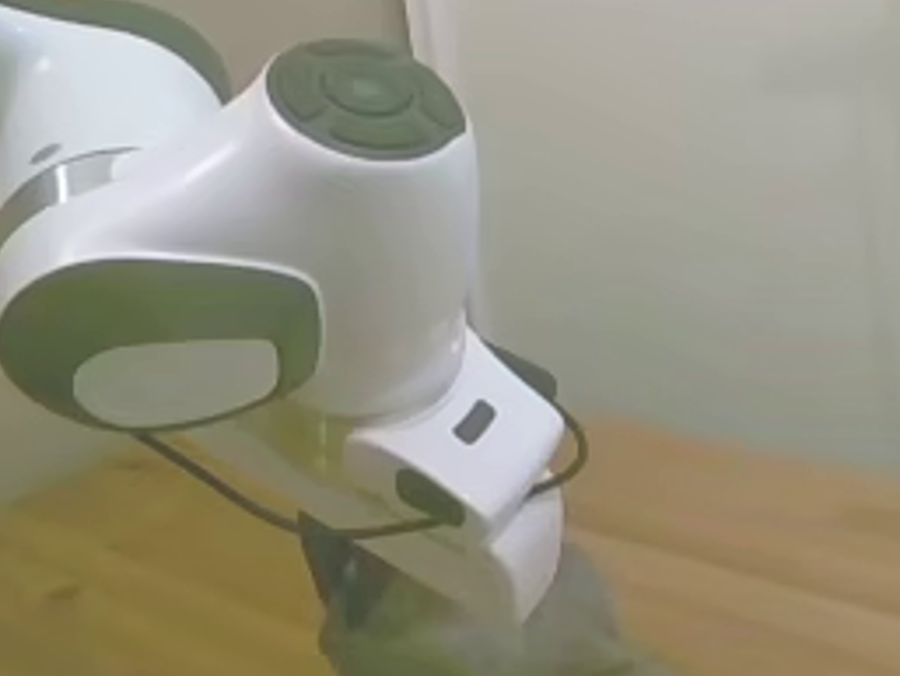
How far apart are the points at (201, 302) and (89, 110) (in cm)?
9.5
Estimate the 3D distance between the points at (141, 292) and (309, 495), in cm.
21.0
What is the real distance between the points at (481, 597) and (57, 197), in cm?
26.2
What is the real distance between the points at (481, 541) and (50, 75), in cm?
25.1
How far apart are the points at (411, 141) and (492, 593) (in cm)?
23.4
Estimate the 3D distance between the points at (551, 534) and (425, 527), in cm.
5.5
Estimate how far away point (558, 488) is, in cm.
59.1
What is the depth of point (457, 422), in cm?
55.8
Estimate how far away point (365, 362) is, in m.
0.520
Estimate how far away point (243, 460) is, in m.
0.645
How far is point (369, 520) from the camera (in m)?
0.617
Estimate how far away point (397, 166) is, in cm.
46.1
